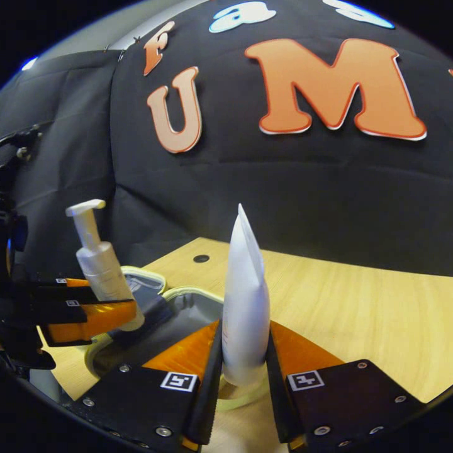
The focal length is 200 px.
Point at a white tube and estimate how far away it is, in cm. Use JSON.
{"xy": [245, 318], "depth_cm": 9.4}
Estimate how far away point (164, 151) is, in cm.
60.4
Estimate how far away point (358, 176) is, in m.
0.369
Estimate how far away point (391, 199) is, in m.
0.352
